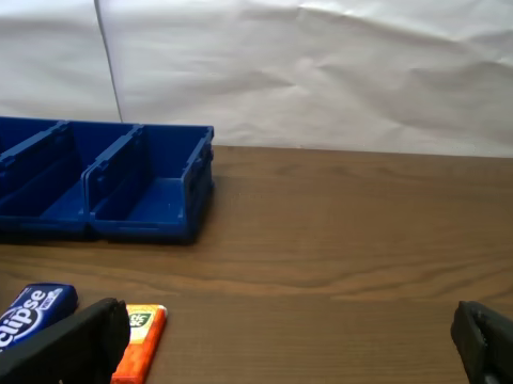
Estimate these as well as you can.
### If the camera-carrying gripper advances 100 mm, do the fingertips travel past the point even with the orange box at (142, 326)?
Yes

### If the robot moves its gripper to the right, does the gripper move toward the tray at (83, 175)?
No

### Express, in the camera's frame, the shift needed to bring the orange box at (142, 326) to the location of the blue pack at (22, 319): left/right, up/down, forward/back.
Left by 79 mm, up by 10 mm, back by 13 mm

